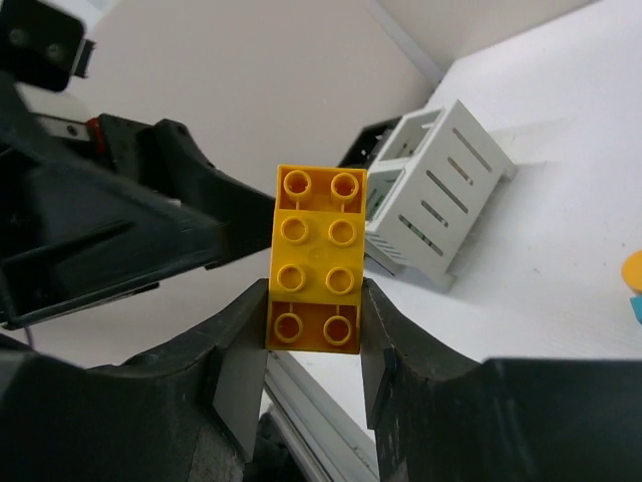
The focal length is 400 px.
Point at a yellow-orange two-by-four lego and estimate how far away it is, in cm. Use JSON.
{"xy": [313, 256], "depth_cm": 13.1}
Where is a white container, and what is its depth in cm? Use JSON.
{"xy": [441, 201], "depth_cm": 45.5}
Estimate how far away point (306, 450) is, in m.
0.503
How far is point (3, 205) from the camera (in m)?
0.148
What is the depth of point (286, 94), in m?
0.771
